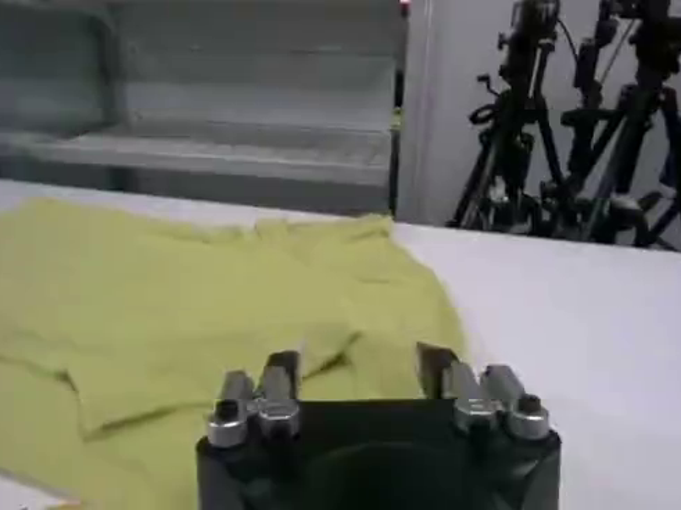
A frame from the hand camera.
Looking through the camera, the spot at pixel 161,42 is about 133 cm away.
Judging by eye, the spot at pixel 329,268 is 40 cm from the camera.
The spot at pixel 415,282 has a depth from the camera of 37 cm.
Comparing how far the spot at pixel 176,74 and the spot at pixel 157,151 are from the camera, the nearer is the spot at pixel 157,151.
The camera is separated from the spot at pixel 254,252 by 42 cm.
The distance from the camera to the spot at pixel 430,162 comes out to 137 cm.
The Euclidean distance from the spot at pixel 329,268 to the spot at pixel 176,74 measures 120 cm.
